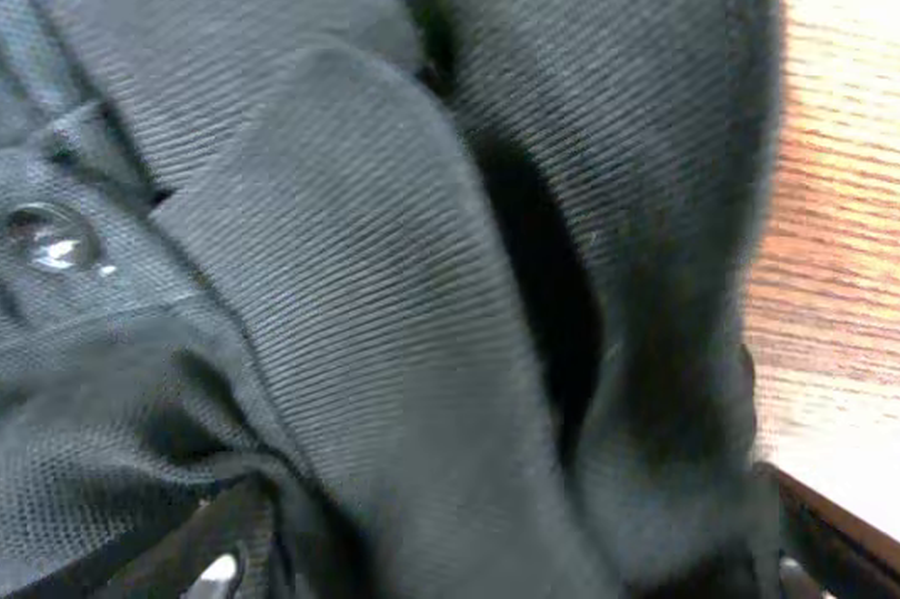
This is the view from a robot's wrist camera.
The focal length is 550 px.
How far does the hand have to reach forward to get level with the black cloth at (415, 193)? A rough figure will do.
0.03 metres

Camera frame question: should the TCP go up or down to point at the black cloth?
up

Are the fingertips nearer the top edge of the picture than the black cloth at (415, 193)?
no

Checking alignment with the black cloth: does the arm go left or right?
left

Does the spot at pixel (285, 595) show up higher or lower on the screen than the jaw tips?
lower

